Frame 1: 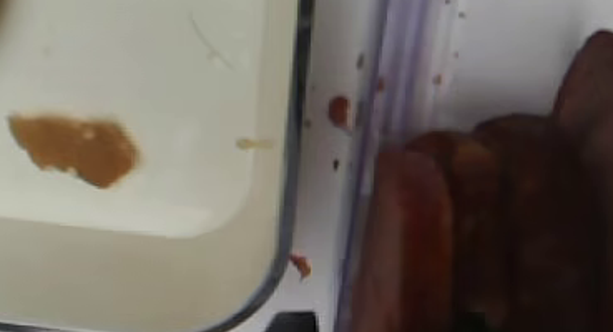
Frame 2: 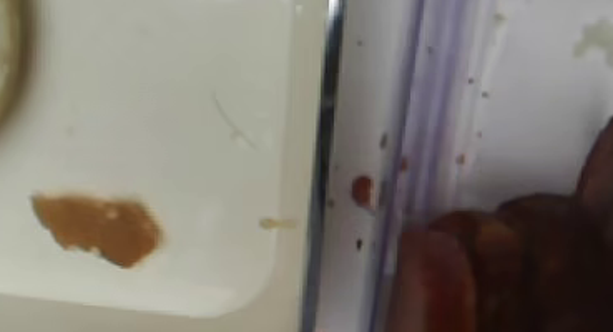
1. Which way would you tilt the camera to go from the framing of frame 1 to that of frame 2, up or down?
up
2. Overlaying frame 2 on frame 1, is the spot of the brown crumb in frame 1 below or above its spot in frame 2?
above
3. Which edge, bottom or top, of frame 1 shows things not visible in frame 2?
bottom
